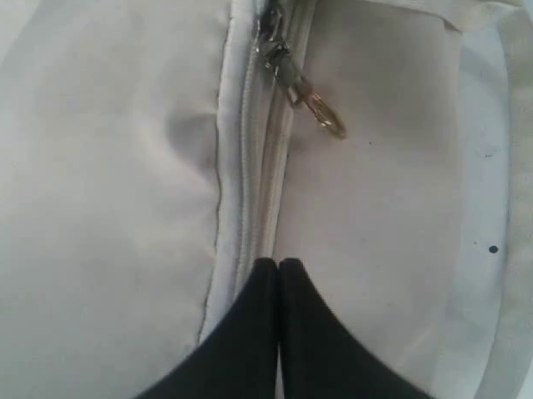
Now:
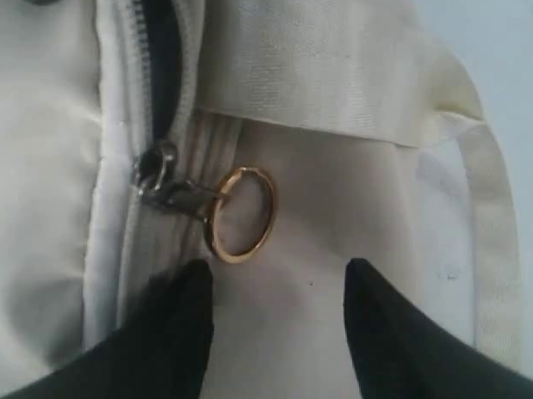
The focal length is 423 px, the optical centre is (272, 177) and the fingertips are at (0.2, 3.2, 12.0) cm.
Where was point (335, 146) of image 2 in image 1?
[394, 21]
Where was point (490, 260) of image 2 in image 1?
[524, 138]
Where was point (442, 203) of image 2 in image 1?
[482, 90]
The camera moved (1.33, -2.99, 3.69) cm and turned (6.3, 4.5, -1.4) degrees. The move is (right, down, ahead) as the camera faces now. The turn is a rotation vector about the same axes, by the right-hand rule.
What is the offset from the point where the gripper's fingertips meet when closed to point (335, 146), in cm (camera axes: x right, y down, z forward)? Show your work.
Same point in image 1: (394, 21)
Lens distortion: small
With the camera's turn undone = (394, 21) rotated by (-6.3, -4.5, 1.4) degrees = (358, 77)
Disparity in y = 77 - 146 = -69 px
Pixels from centre = 77 - 177 = -100 px
Depth = (focal length * move down - pixels from centre * move ahead) / disparity = (423 * (-2.99) - (-100) * 3.69) / (-69) = (-1264.77 - (-369)) / (-69) = -895.77 / (-69) = 13.0 cm
Right of the camera = (x - centre x) * depth / focal length = (335 - 272) * 13.0 / 423 = 1.9 cm
Down from the camera = (y - centre y) * depth / focal length = (146 - 177) * 13.0 / 423 = -1.0 cm
From the fingertips = (right, down, depth) - fingertips = (1.9, -1.0, 13.0) - (0.2, 3.2, 12.0) = (1.7, -4.2, 1.0) cm
Would closing now pinch that exact spot? no
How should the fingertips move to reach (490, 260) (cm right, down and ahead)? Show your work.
Same point in image 1: (524, 138)
Lens distortion: small
With the camera's turn undone = (524, 138) rotated by (-6.3, -4.5, 1.4) degrees = (480, 191)
Disparity in y = 191 - 260 = -69 px
Pixels from centre = 191 - 177 = 14 px
Depth = (focal length * move down - pixels from centre * move ahead) / disparity = (423 * (-2.99) - 14 * 3.69) / (-69) = (-1264.77 - 51.66) / (-69) = -1316.43 / (-69) = 19.1 cm
Right of the camera = (x - centre x) * depth / focal length = (490 - 272) * 19.1 / 423 = 9.8 cm
Down from the camera = (y - centre y) * depth / focal length = (260 - 177) * 19.1 / 423 = 3.7 cm
From the fingertips = (right, down, depth) - fingertips = (9.8, 3.7, 19.1) - (0.2, 3.2, 12.0) = (9.6, 0.5, 7.1) cm
Would closing now pinch that exact spot? no
